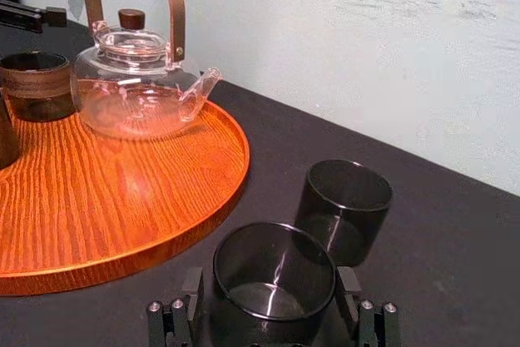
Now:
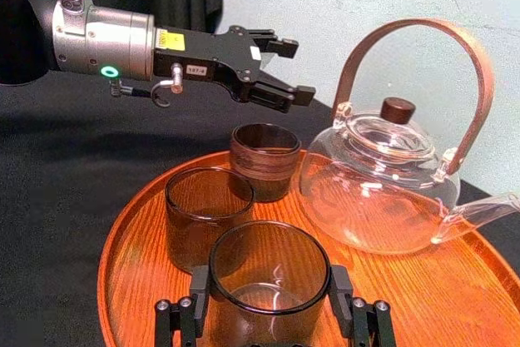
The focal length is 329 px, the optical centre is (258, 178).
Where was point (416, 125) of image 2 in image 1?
[155, 31]
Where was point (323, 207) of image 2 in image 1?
[90, 109]
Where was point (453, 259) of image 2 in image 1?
[208, 135]
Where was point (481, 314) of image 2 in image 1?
[215, 162]
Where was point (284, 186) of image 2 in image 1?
[63, 104]
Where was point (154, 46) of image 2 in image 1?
out of view
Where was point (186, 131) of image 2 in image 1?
out of view
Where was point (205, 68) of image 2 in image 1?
out of view
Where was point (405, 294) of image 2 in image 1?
[160, 160]
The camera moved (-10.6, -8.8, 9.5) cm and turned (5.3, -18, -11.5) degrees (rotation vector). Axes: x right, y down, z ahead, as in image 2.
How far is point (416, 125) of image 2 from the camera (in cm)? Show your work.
In image 1: (155, 31)
Lens distortion: small
Without the rotation = (155, 31) rotated by (-5.3, 18, 11.5) degrees = (289, 64)
Parallax in x = 289 − 416 = -127 px
Pixels from centre = 289 − 258 = 31 px
Depth = (focal length × move right − pixels from centre × move ahead) ÷ parallax = (329 × (-10.6) − 31 × 9.5) ÷ (-127) = (-3487.4 − 294.5) ÷ (-127) = -3781.9 ÷ (-127) = 29.8 cm
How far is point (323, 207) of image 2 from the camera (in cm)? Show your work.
In image 1: (90, 109)
Lens distortion: small
Without the rotation = (90, 109) rotated by (-5.3, 18, 11.5) degrees = (219, 126)
Parallax in x = 219 − 323 = -104 px
Pixels from centre = 219 − 258 = -39 px
Depth = (focal length × move right − pixels from centre × move ahead) ÷ parallax = (329 × (-10.6) − (-39) × 9.5) ÷ (-104) = (-3487.4 − (-370.5)) ÷ (-104) = -3116.9 ÷ (-104) = 30.0 cm
